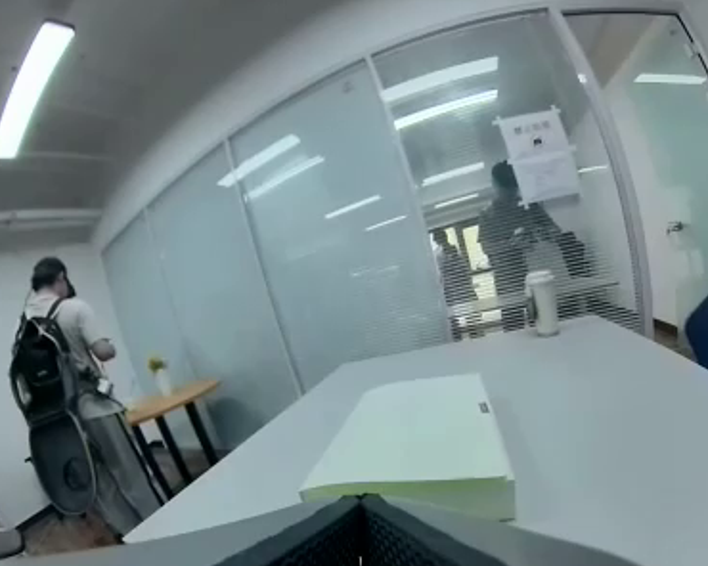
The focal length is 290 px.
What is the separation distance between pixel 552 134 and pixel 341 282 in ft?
4.480

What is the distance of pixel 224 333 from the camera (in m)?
2.069

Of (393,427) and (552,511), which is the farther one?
(393,427)

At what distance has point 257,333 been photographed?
1.957m

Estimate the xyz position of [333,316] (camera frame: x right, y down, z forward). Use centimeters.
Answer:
(-12.1, 19.9, 174.2)

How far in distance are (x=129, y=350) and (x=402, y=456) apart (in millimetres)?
3417

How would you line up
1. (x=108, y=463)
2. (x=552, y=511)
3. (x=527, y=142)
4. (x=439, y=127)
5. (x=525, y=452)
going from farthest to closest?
(x=439, y=127)
(x=527, y=142)
(x=108, y=463)
(x=525, y=452)
(x=552, y=511)

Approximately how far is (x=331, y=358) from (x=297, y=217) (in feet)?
2.941

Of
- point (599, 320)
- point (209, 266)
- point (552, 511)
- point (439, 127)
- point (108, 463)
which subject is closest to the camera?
point (552, 511)

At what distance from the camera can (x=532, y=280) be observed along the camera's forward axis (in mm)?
781

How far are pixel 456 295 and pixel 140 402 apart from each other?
2.204 m

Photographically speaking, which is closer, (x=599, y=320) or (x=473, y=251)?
(x=599, y=320)

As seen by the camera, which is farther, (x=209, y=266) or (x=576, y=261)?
(x=209, y=266)

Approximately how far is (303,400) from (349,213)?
1.124 meters

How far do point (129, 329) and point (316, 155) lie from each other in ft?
8.350

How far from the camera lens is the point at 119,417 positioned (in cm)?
105.3

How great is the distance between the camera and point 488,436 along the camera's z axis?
29.4 centimetres

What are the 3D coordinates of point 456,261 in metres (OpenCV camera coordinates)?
(0.526, -0.125, 1.477)

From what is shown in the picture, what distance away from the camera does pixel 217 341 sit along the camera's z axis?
2.108m

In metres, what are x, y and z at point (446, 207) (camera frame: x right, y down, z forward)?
(0.470, -0.398, 1.479)

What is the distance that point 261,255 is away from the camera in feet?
6.201

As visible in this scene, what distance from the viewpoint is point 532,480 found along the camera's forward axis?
254mm

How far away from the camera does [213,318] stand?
6.883 ft
